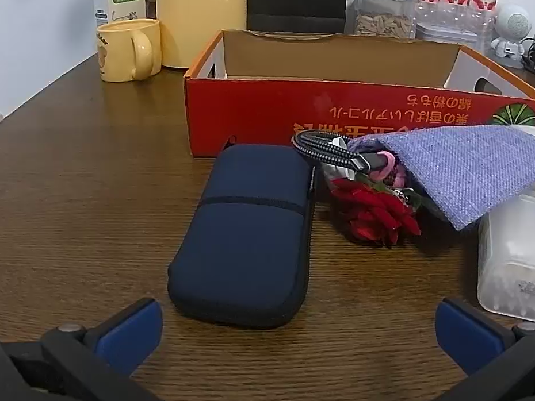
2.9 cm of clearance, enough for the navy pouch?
no
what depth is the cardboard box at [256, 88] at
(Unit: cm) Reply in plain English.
Relative to the camera, the cardboard box at [256, 88] sits at a depth of 33.1 cm.
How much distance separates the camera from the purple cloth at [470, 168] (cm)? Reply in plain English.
The purple cloth at [470, 168] is at a depth of 24.9 cm.
